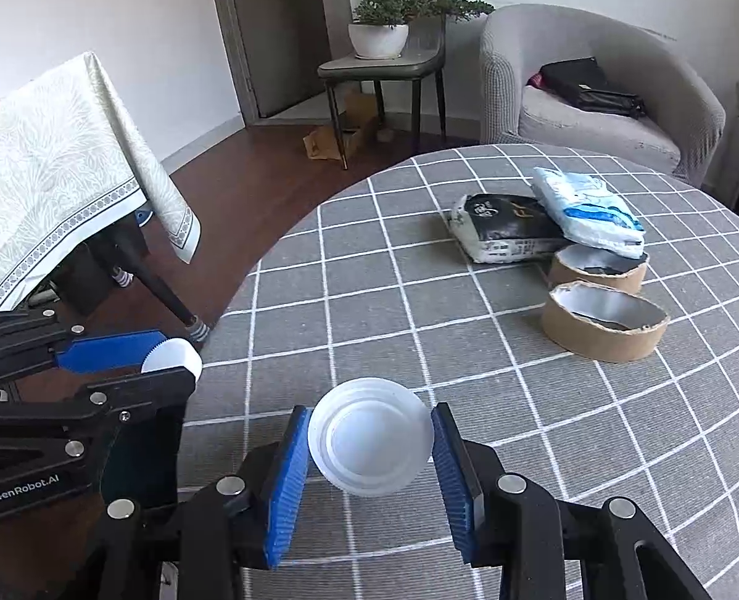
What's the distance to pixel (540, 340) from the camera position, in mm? I'd estimate 167 millimeters.
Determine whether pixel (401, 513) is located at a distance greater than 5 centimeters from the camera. Yes.
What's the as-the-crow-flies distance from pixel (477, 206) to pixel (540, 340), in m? Straight line: 0.087 meters.
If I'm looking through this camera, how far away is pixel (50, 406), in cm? 9.6 centimeters from the camera.
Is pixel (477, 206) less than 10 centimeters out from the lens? No.
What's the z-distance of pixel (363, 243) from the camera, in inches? Roughly 9.1 inches from the viewpoint.
